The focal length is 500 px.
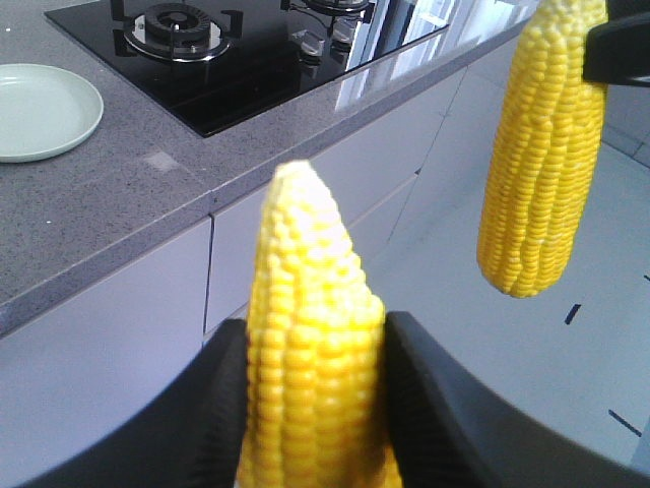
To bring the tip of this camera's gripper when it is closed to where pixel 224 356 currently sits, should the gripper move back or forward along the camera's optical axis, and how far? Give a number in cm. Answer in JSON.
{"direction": "back", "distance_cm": 2.7}

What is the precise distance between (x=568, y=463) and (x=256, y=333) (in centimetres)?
6.4

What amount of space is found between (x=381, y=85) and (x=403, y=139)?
0.20m

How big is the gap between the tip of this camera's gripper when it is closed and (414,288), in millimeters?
1665

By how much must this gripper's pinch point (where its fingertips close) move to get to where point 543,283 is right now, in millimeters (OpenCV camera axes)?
(120, 1, 142)

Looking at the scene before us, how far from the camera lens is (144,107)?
726mm

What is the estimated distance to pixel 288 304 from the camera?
0.10 metres

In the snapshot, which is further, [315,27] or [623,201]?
[623,201]

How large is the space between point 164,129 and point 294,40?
370mm

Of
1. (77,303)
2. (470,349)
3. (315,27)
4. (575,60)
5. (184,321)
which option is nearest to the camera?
(575,60)

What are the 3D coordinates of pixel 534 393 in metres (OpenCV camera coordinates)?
(0.682, 0.525, 1.547)

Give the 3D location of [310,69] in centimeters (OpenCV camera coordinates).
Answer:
(-0.4, -27.2, 88.9)

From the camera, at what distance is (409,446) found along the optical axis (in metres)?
0.09

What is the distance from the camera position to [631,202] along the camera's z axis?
240.5 cm

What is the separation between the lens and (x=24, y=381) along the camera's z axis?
571 mm

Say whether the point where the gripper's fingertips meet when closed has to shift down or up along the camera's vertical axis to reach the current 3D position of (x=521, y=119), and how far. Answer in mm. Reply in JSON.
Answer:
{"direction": "up", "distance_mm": 75}

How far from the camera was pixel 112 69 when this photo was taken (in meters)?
0.77

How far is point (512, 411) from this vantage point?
0.08 metres

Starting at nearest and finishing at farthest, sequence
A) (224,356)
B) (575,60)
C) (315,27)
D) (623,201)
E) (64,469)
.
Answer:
1. (64,469)
2. (224,356)
3. (575,60)
4. (315,27)
5. (623,201)

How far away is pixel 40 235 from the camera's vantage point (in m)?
0.54

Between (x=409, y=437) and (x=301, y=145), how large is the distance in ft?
2.23

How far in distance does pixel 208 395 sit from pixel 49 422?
703 millimetres

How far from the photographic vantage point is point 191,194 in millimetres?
626

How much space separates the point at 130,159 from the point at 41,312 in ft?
0.72

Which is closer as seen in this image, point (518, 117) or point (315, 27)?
point (518, 117)

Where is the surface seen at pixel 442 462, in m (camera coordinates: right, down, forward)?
(0.019, 0.034, 0.073)

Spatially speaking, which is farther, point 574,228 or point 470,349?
point 470,349
